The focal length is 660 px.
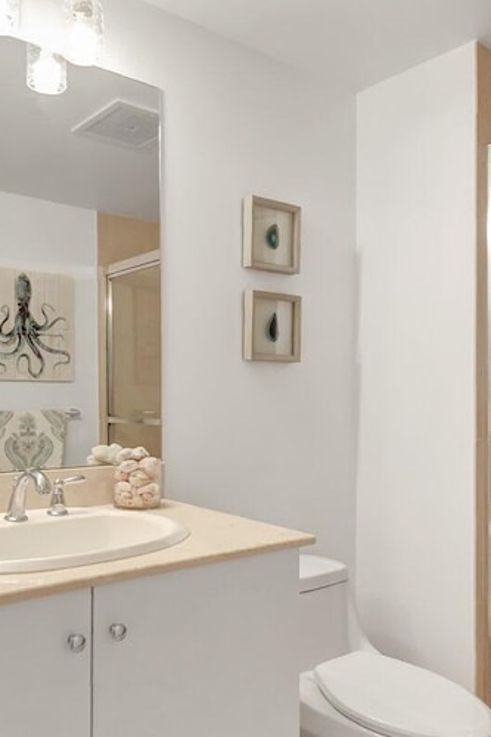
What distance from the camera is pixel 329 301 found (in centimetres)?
237

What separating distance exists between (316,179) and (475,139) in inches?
19.5

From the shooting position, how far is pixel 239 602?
1.27 m

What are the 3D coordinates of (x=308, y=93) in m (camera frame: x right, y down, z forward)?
(0.20, -0.90, 2.36)

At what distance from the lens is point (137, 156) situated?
6.19 ft

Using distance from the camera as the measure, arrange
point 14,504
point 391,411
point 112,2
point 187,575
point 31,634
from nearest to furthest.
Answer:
point 31,634 < point 187,575 < point 14,504 < point 112,2 < point 391,411

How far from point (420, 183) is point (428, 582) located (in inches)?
51.7

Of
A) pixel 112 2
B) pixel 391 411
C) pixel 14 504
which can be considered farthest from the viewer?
pixel 391 411

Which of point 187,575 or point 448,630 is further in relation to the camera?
point 448,630

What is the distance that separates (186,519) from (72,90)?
114cm

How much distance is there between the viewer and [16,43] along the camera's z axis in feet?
5.51

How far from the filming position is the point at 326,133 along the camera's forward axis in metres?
2.41

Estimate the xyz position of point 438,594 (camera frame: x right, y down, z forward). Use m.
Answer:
(0.63, 0.74, 2.14)

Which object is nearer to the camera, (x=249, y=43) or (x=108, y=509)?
(x=108, y=509)

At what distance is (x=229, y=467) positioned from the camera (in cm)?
201

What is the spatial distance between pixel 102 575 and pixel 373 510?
148 centimetres

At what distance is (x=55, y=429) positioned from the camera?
1.67 m

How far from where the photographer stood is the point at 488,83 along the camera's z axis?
2.25 m

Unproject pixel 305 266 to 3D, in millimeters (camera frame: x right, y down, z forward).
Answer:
(195, -330, 2300)

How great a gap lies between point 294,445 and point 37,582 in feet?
4.28

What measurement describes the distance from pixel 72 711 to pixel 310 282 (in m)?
1.63

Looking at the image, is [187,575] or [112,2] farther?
[112,2]

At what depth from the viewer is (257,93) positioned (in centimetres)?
219
